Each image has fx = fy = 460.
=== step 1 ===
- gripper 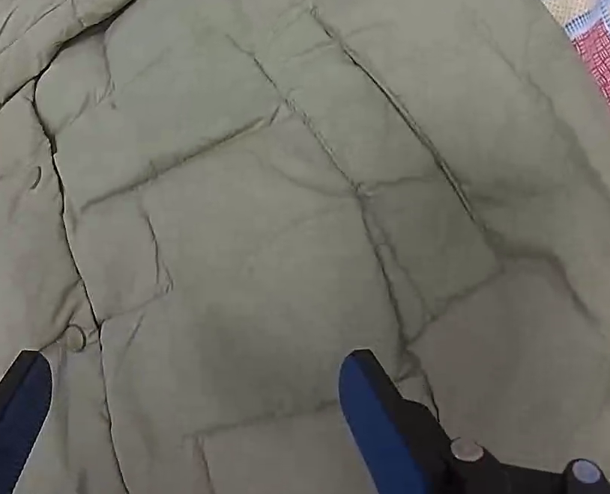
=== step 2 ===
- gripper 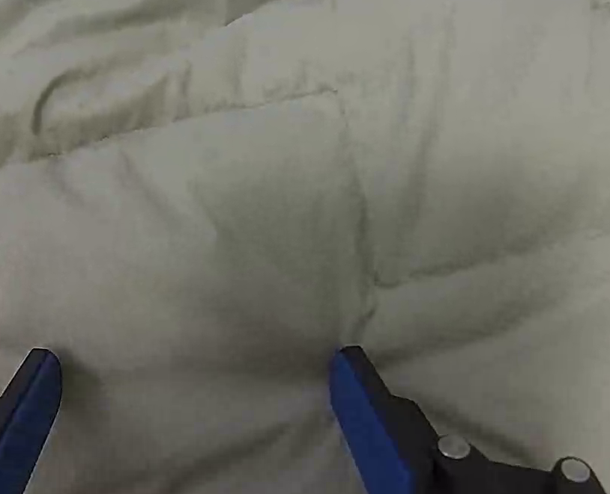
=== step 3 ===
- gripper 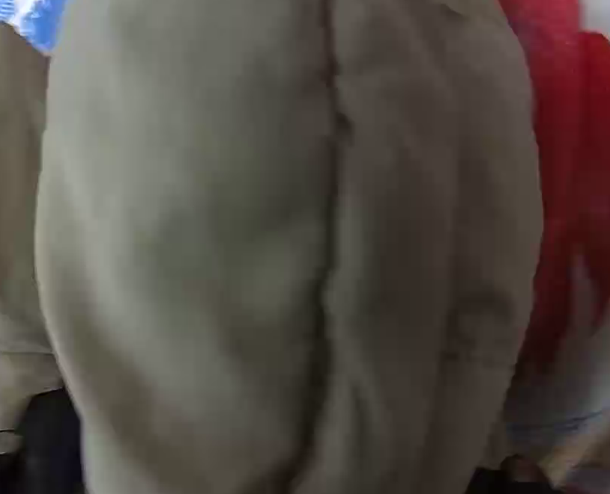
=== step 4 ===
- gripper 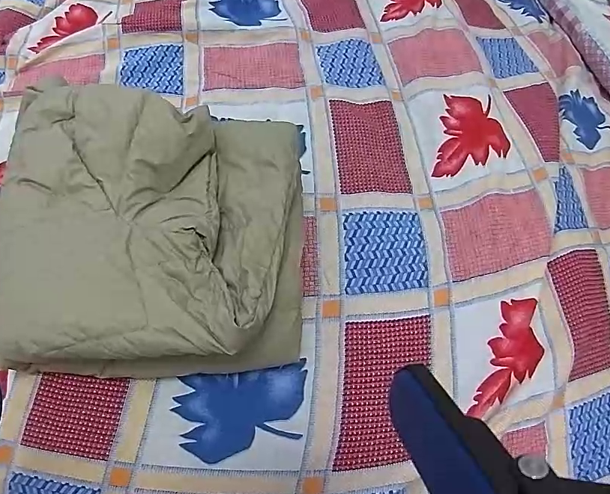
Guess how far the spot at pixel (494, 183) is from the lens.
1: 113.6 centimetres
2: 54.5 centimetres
2: 54.5 centimetres

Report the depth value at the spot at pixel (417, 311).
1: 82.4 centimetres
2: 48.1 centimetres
2: 48.1 centimetres

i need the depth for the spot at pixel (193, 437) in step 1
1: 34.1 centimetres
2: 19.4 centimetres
2: 19.4 centimetres

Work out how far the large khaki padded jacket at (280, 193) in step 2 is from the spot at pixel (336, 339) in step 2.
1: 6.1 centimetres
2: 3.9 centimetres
2: 3.9 centimetres

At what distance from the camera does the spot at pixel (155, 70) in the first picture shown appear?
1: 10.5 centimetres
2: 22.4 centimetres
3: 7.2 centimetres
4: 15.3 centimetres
2: 22.4 centimetres

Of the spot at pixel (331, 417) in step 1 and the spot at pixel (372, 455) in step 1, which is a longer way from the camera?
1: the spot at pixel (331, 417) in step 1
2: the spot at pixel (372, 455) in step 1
1: the spot at pixel (331, 417) in step 1

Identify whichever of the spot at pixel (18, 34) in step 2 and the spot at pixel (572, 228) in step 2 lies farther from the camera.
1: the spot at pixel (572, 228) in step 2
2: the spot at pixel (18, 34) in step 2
2: the spot at pixel (18, 34) in step 2

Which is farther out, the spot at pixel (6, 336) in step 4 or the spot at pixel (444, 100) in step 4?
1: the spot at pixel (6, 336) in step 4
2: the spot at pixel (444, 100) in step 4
2: the spot at pixel (444, 100) in step 4

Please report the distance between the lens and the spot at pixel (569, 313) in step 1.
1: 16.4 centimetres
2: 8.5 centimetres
1: 16.4 centimetres

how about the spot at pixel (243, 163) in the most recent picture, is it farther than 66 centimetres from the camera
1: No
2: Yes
1: No

